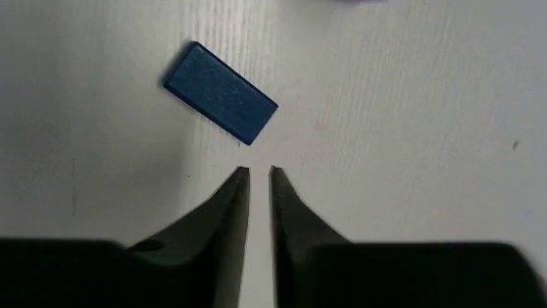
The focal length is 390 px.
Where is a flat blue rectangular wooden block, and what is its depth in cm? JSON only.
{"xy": [221, 106], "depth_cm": 21.0}
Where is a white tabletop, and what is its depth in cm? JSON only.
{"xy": [79, 11], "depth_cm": 19.0}
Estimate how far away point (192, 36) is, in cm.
21.0
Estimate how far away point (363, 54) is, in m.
0.247
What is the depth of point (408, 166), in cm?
28.1
